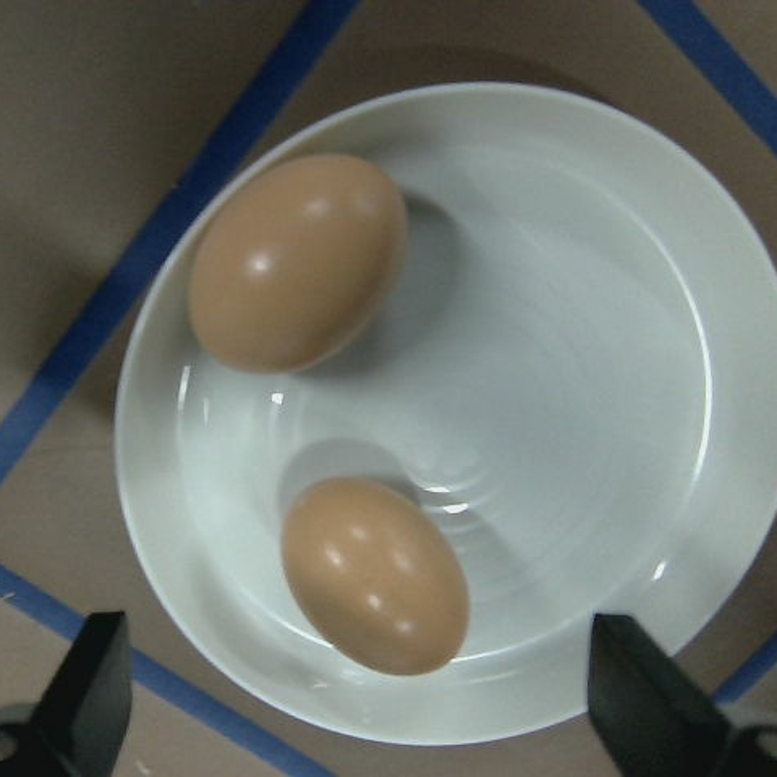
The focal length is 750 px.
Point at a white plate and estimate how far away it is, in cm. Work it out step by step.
Location: (598, 322)
Edge pixels: (453, 84), (453, 743)
Apparent size = 743 − 84 = 659 px
True size ≈ 19.0 cm
Depth = focal length × true size ÷ apparent size = 750 × 19.0 ÷ 659 = 21.6 cm
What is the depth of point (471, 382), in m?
0.212
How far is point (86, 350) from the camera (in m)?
0.204
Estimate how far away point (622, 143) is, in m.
0.188
